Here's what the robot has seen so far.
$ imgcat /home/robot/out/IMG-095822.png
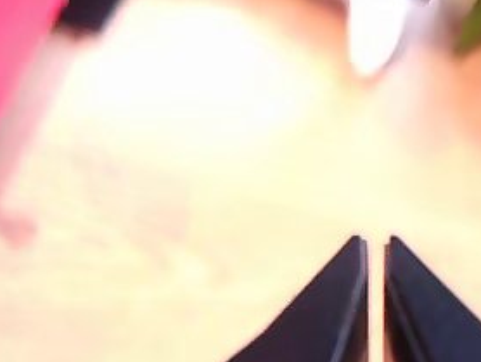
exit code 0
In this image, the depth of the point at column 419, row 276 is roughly 112 millimetres.
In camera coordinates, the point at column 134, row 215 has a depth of 465 millimetres.
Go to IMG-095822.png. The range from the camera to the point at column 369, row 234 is 466 millimetres.
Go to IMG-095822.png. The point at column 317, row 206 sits 472 millimetres from the camera.
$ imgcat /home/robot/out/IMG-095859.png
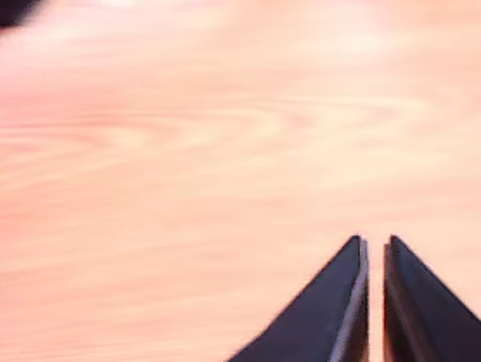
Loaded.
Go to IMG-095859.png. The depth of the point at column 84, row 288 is 324 millimetres.
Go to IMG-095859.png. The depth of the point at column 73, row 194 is 368 millimetres.
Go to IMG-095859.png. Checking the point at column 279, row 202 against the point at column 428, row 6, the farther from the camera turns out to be the point at column 428, row 6.
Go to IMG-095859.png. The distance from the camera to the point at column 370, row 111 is 364 millimetres.
